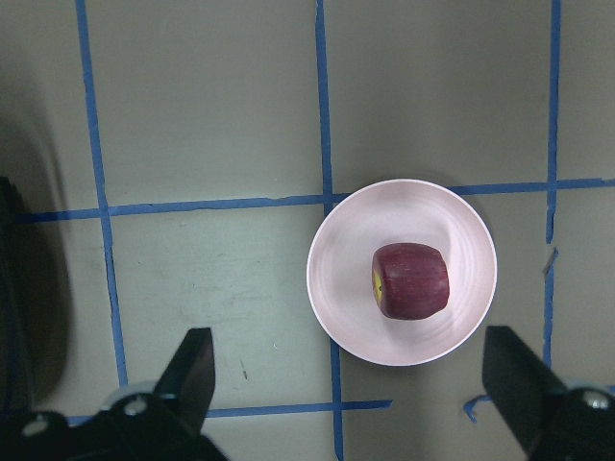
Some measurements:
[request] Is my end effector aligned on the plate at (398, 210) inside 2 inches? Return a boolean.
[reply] false
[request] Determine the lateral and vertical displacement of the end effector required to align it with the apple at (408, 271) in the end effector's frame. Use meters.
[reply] right by 0.068 meters and down by 0.052 meters
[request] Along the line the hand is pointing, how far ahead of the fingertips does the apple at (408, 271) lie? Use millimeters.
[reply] 248 millimeters
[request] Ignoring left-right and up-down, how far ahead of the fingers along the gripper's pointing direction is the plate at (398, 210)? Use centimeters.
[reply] 32.3 centimeters
